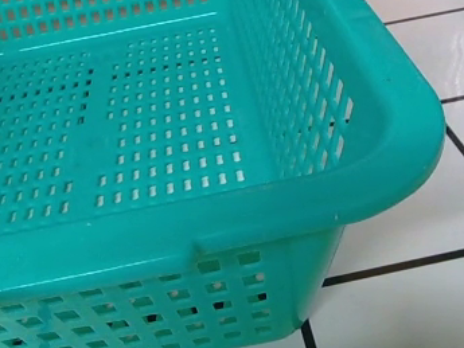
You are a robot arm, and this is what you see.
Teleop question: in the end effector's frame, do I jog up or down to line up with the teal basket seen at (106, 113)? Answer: Down
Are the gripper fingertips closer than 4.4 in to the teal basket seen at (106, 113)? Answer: No
